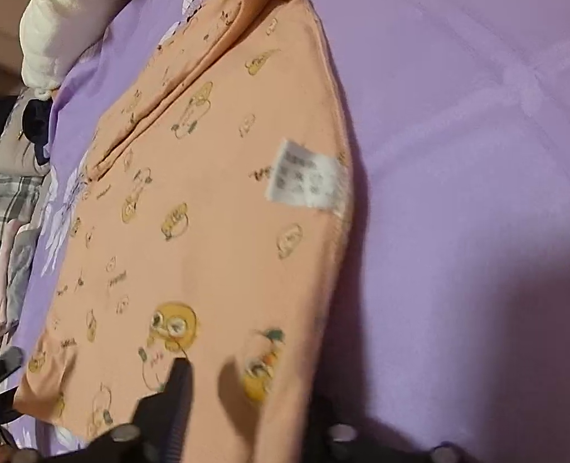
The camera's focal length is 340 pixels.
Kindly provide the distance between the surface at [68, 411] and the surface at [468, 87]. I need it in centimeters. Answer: ~31.1 cm
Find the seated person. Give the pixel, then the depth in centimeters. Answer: This image doesn't seem to have a seated person in it.
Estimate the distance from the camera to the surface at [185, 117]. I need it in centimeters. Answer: ~23.3 cm
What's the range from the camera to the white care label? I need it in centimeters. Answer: ~12.2 cm
